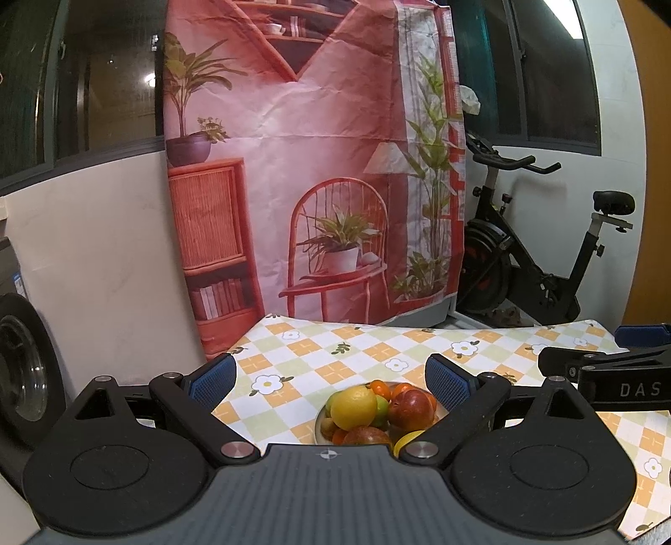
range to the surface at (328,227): 102 cm
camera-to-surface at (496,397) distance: 8 cm
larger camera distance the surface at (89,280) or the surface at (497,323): the surface at (497,323)
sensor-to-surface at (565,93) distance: 107 cm
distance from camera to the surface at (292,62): 78 cm
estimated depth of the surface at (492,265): 138 cm
